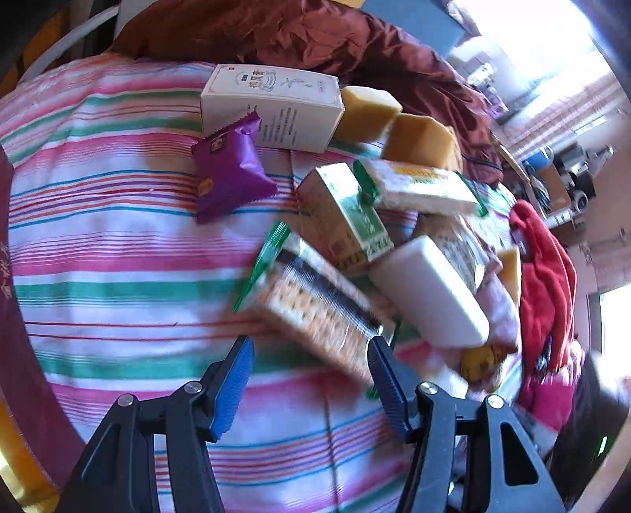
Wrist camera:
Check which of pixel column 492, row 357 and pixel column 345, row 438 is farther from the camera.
Pixel column 492, row 357
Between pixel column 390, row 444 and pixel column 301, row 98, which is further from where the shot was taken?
Pixel column 390, row 444
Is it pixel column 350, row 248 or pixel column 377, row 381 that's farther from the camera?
Pixel column 350, row 248
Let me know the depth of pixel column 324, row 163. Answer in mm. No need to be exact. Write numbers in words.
One hundred ninety millimetres
